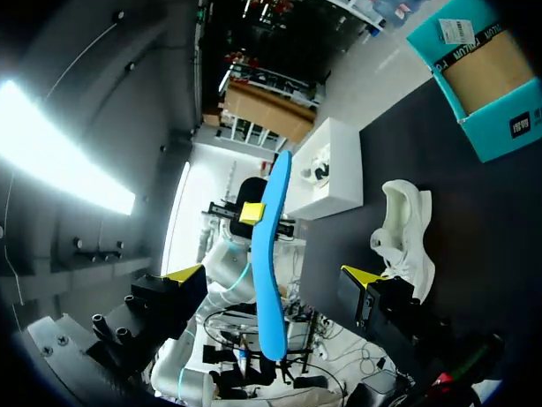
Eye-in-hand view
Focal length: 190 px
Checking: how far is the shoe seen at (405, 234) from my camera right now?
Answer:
Approximately 267 millimeters.
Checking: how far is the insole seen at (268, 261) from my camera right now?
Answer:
Approximately 176 millimeters.
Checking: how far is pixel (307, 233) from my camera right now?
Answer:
Approximately 905 millimeters.
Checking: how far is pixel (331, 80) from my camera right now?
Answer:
Approximately 2796 millimeters.
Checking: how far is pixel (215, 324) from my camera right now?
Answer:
Approximately 1797 millimeters.
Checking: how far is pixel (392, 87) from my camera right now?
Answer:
Approximately 1321 millimeters.
